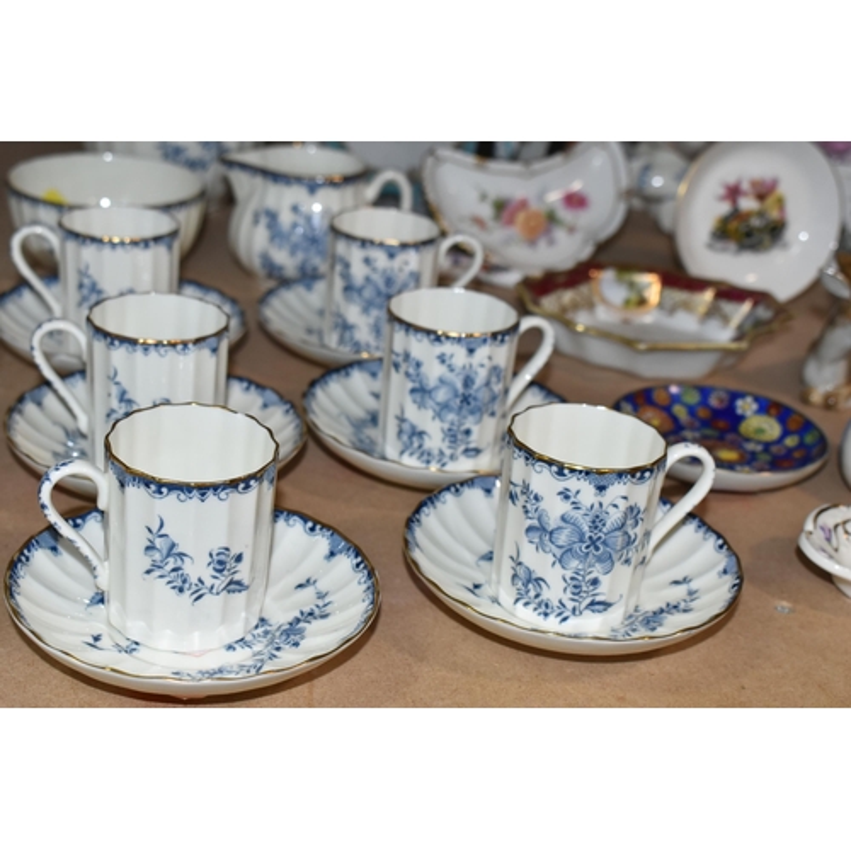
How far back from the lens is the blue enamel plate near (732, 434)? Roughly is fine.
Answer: approx. 84 cm
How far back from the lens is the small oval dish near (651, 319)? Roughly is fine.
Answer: approx. 93 cm
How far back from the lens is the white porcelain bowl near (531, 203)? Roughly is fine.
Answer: approx. 100 cm
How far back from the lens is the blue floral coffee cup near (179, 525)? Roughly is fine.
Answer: approx. 67 cm
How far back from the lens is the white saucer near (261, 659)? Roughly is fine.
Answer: approx. 69 cm
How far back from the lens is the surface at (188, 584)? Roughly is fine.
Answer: approx. 68 cm
